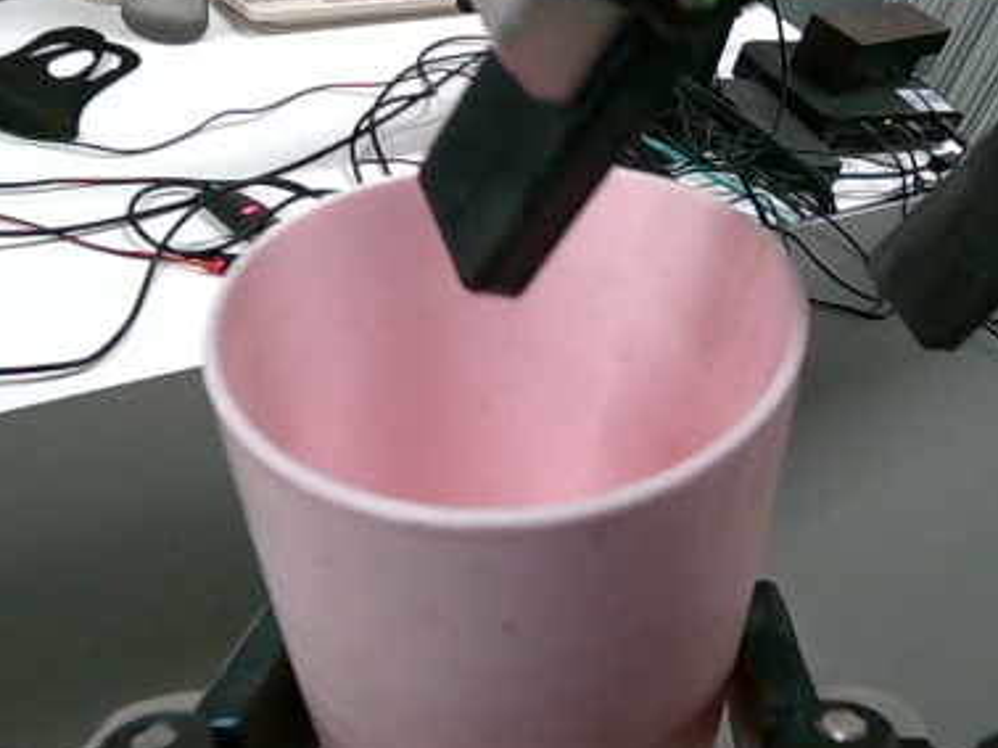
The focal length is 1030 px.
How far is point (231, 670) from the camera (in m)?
0.133
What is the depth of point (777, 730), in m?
0.122
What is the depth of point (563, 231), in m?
0.117
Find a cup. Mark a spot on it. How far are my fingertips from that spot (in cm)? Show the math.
Where the fingertips would meet: at (530, 676), depth ≈ 16.4 cm
Cup: at (613, 508), depth ≈ 9.0 cm
Forward = object depth - fingertip depth = 9.0 - 16.4 = -7.4 cm
Right of the fingertips ≈ 1.2 cm
Down from the fingertips ≈ -4.3 cm
Total distance = sqrt(forward^2 + right^2 + down^2) = sqrt((-7.4)^2 + 1.2^2 + (-4.3)^2) = 8.6 cm
